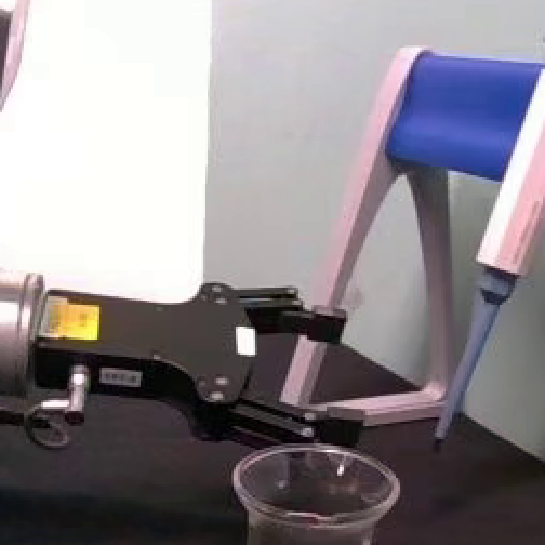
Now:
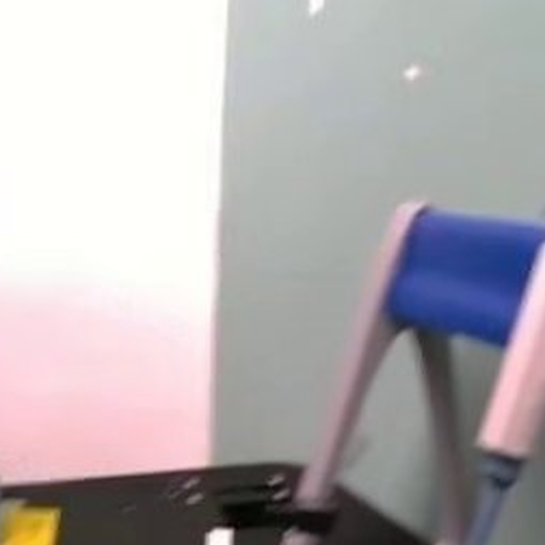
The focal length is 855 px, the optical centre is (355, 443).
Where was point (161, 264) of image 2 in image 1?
[151, 124]
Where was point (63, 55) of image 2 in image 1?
out of view
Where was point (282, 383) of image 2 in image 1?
[274, 243]
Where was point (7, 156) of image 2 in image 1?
out of view
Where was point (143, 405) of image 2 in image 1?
[135, 268]
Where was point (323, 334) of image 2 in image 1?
[316, 191]
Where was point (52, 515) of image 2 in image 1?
[95, 310]
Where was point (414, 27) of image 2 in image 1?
out of view
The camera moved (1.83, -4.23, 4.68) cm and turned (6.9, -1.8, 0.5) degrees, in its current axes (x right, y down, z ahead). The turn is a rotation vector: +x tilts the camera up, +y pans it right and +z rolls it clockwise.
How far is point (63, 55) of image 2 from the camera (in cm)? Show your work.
In image 1: out of view, so can't triangulate
Depth ≈ 93.0 cm
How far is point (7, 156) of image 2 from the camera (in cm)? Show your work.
In image 1: out of view, so can't triangulate
Depth ≈ 94.1 cm
